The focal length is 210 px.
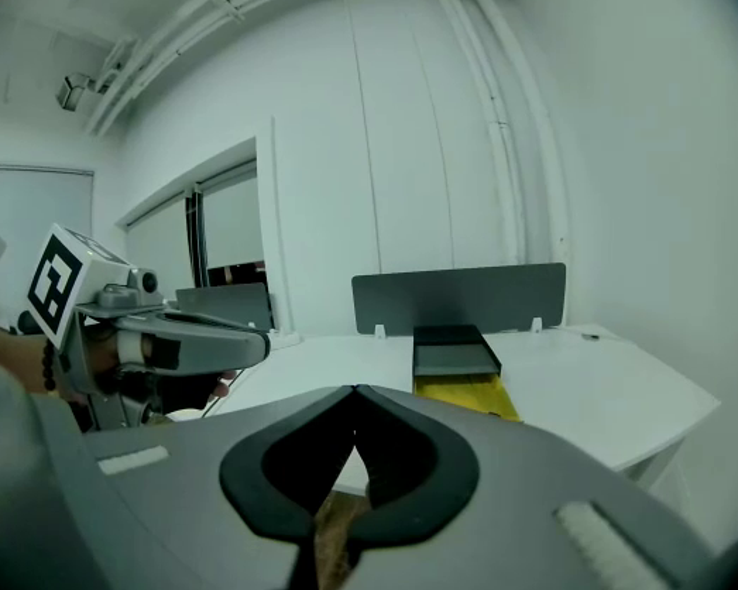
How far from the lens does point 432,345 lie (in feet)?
1.974

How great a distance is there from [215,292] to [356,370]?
0.911 metres

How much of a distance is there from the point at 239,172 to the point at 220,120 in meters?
0.360

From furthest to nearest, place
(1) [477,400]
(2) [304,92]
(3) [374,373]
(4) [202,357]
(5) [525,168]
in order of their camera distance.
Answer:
(2) [304,92], (5) [525,168], (3) [374,373], (1) [477,400], (4) [202,357]

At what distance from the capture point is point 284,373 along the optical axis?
61.9cm

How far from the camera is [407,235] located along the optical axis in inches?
33.56

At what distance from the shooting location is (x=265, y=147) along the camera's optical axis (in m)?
0.859

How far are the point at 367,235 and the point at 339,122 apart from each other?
0.551m

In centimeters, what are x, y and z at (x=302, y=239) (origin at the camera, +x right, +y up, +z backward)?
(-30.8, 26.0, -94.2)

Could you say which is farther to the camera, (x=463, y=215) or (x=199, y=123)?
(x=199, y=123)

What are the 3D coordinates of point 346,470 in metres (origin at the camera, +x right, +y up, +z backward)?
(-0.033, -0.294, -0.300)

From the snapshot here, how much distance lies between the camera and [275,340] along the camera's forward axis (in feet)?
2.656

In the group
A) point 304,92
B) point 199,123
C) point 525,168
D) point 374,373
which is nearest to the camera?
point 374,373

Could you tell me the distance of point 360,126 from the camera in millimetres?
782

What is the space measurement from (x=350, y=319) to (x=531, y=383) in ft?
2.395

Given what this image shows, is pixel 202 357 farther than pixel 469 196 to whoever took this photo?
No

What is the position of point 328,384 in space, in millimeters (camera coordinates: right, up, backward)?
(-110, -247, -557)

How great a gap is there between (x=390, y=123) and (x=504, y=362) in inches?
39.27

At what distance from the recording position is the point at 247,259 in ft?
4.003

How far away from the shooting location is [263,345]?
0.467 feet

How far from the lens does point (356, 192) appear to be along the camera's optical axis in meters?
0.852

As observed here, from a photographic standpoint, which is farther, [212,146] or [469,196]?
[212,146]

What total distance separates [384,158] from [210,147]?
108.0 centimetres
